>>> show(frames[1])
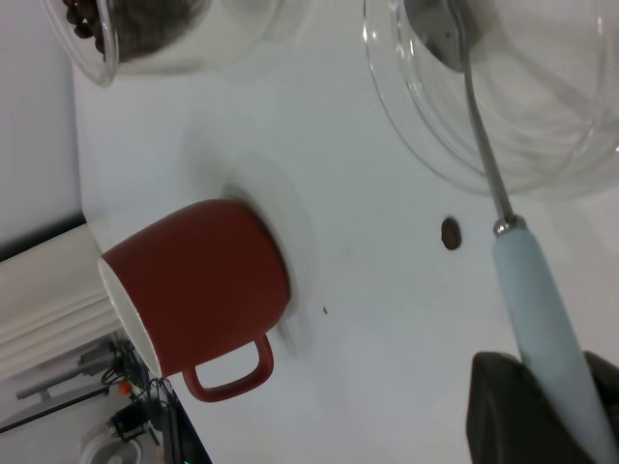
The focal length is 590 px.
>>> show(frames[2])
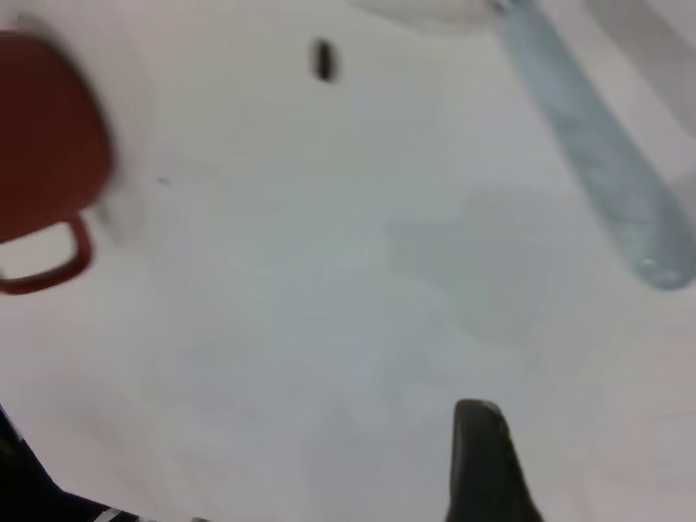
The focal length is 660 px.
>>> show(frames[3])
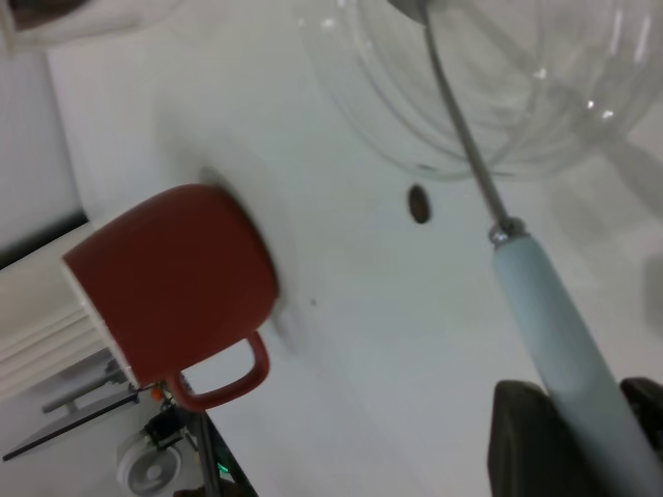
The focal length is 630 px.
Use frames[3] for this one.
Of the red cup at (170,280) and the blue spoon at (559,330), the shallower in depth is the blue spoon.
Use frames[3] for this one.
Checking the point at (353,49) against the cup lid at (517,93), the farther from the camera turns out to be the point at (353,49).
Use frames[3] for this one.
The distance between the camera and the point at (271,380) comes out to 477mm.
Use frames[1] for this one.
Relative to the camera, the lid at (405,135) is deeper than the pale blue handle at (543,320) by 100mm.
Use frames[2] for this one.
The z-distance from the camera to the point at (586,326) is 204mm.
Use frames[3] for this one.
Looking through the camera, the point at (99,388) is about 2259mm away.
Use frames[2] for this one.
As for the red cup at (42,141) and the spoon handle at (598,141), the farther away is the red cup.
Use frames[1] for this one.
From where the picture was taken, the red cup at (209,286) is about 322mm away.
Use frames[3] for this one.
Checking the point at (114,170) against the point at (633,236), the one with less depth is the point at (633,236).
